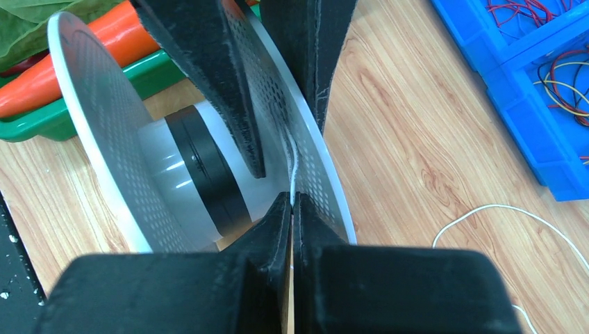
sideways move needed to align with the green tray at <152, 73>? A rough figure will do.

109 millimeters to the left.

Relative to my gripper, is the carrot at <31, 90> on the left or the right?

Left.

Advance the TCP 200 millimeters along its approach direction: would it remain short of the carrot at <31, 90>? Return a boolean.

False

